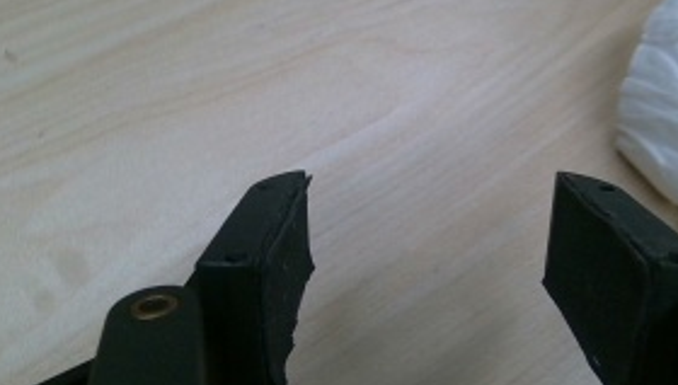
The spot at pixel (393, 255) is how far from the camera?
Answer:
12.4 cm
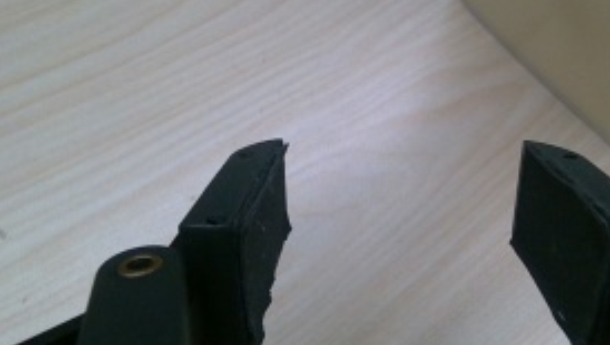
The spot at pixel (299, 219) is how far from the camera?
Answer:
18.5 cm
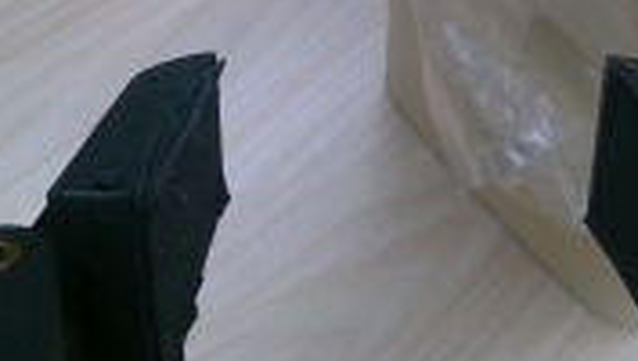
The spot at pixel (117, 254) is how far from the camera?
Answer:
7.5 cm
